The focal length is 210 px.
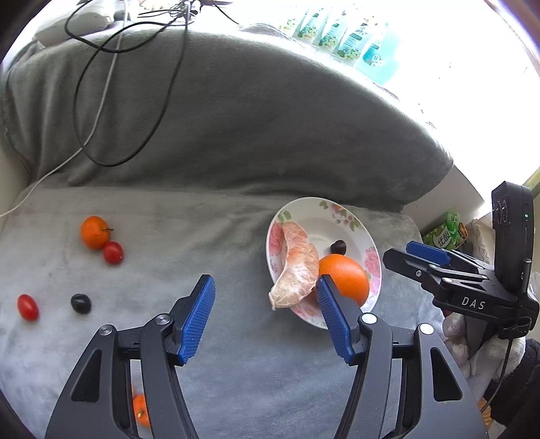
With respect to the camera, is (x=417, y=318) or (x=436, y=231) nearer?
(x=417, y=318)

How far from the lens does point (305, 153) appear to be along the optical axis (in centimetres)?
26.8

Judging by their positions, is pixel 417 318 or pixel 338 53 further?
pixel 338 53

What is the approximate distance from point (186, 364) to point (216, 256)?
126mm

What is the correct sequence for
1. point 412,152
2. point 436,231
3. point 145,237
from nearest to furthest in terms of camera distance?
point 145,237, point 412,152, point 436,231

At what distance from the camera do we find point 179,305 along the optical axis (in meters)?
0.086

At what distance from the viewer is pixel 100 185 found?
221 millimetres

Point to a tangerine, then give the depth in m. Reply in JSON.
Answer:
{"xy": [95, 232], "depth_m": 0.163}

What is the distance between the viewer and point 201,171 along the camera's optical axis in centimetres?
27.2

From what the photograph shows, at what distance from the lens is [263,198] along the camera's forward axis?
30.0cm

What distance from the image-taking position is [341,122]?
0.227 meters

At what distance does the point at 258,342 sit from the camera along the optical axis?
0.641ft

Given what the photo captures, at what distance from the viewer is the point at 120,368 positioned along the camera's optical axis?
0.050m

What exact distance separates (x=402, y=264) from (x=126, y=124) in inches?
12.51

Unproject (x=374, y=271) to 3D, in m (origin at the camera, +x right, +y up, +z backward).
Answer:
(0.156, -0.068, -0.266)

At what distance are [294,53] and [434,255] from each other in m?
0.265

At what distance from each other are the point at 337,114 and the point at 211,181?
0.633 feet

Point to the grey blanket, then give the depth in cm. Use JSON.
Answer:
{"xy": [236, 355], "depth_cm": 18.2}

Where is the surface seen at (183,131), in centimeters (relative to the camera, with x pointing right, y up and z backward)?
(-9.5, 10.8, -20.9)
